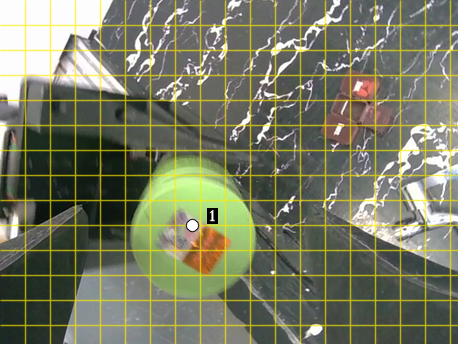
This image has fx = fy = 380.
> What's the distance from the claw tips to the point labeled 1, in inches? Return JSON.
{"value_in": 0.2}
